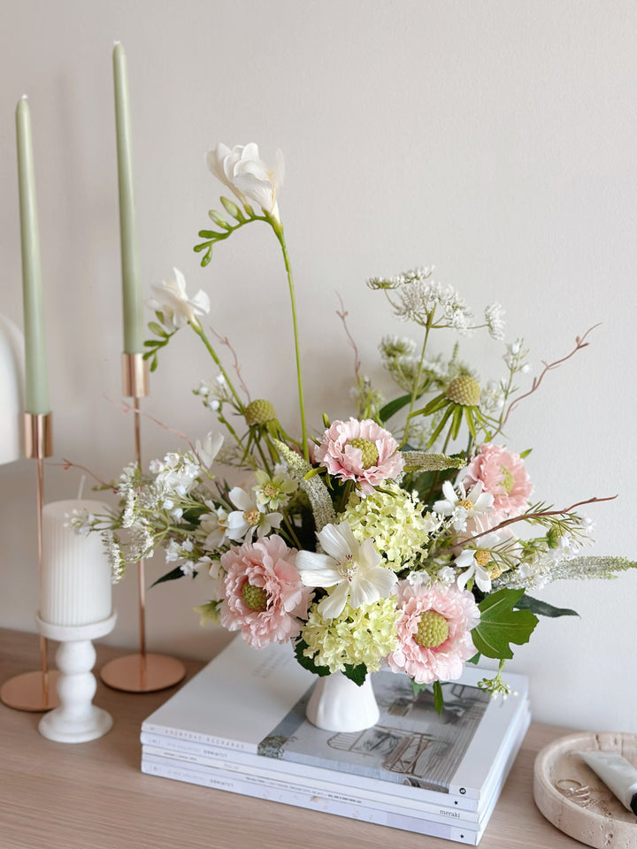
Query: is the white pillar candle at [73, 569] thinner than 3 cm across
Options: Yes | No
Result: No
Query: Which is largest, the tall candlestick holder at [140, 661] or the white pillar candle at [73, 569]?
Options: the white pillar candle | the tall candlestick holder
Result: the tall candlestick holder
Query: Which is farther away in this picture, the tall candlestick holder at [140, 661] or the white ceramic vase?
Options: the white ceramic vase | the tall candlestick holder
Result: the tall candlestick holder
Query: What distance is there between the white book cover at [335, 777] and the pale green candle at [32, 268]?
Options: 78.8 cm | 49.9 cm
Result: 49.9 cm
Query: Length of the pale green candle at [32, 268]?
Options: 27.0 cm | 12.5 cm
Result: 27.0 cm
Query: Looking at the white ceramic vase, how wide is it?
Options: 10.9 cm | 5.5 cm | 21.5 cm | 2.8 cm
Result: 5.5 cm
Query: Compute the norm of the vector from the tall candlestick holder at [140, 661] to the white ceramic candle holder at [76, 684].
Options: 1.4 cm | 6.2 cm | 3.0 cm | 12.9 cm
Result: 12.9 cm
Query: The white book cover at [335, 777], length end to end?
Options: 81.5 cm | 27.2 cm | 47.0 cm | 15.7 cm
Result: 27.2 cm
